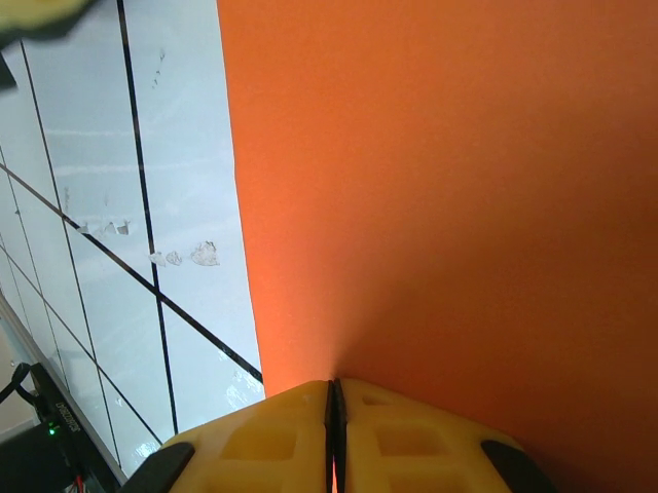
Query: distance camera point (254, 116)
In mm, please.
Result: 86 mm
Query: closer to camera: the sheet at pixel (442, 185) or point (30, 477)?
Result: the sheet at pixel (442, 185)
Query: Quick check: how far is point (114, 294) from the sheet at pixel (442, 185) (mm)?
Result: 173 mm
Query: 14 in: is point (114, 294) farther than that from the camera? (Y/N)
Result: N
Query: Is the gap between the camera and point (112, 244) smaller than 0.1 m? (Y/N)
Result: N
